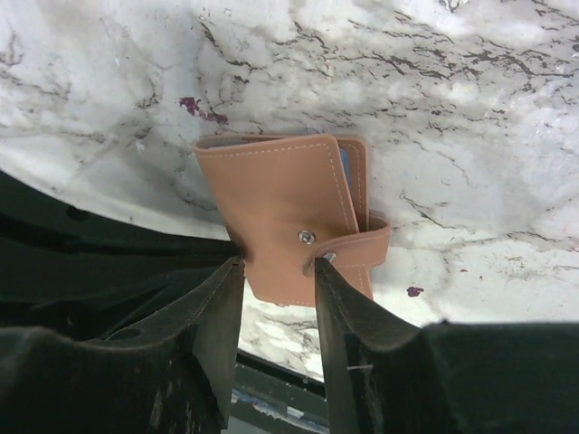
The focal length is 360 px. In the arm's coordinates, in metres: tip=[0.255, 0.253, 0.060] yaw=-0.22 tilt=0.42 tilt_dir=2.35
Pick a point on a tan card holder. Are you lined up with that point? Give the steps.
Tan card holder: at (290, 208)
Going straight down, the gripper lands at: (299, 228)
Offset right in the picture ≈ -0.005 m
Offset up in the picture ≈ 0.011 m
Picture right, in the arm's axes = (cos(yaw), sin(yaw)) = (cos(-0.22), sin(-0.22)) = (0.976, -0.218)
Picture up, in the arm's axes = (-sin(yaw), cos(yaw)) = (0.218, 0.976)
Move = offset right × picture right + offset up × picture up = -0.005 × (0.976, -0.218) + 0.011 × (0.218, 0.976) = (-0.002, 0.012) m
Goal = tip + move = (0.255, 0.253) + (-0.002, 0.012) = (0.253, 0.265) m
Distance to move = √((-0.002)² + 0.012²) = 0.012 m
Lined up (within 0.02 m)? 0.012 < 0.02, so yes
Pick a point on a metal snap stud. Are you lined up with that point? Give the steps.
Metal snap stud: at (306, 237)
Going straight down, the gripper lands at: (299, 228)
Offset right in the picture ≈ 0.002 m
Offset up in the picture ≈ -0.005 m
Picture right, in the arm's axes = (cos(yaw), sin(yaw)) = (cos(-0.22), sin(-0.22)) = (0.976, -0.218)
Picture up, in the arm's axes = (-sin(yaw), cos(yaw)) = (0.218, 0.976)
Move = offset right × picture right + offset up × picture up = 0.002 × (0.976, -0.218) + (-0.005) × (0.218, 0.976) = (0.001, -0.005) m
Goal = tip + move = (0.255, 0.253) + (0.001, -0.005) = (0.256, 0.248) m
Distance to move = √(0.001² + (-0.005)²) = 0.005 m
Lined up (within 0.02 m)? 0.005 < 0.02, so yes
